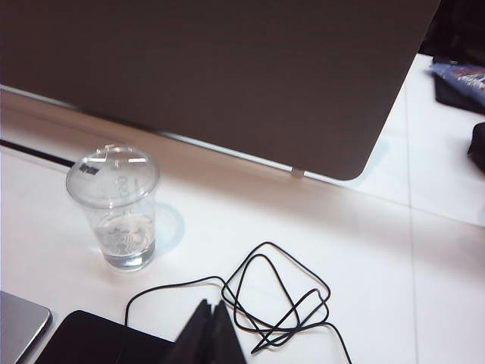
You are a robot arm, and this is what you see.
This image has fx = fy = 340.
(1) Lateral offset, tool tip to the cup in centimeters? Count left as positive.
Solution: +13.8
(2) From the tips of the fingers, how far forward along the approach axis is the cup in centimeters?
Solution: 24.9
